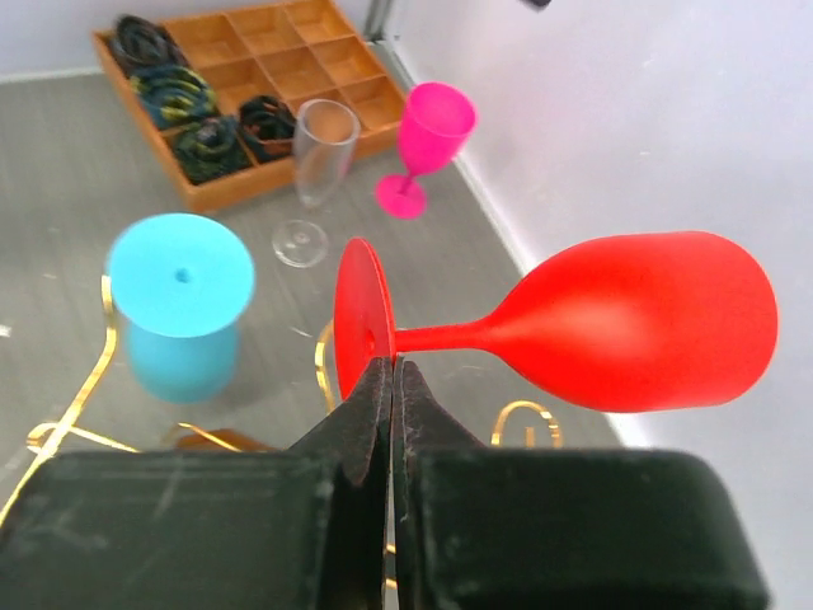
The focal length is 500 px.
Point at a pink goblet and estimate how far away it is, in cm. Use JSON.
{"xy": [438, 120], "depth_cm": 61.3}
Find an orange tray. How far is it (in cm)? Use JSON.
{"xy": [297, 51], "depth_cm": 70.8}
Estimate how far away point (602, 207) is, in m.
0.601
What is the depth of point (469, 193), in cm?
75.0
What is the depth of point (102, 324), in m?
0.520
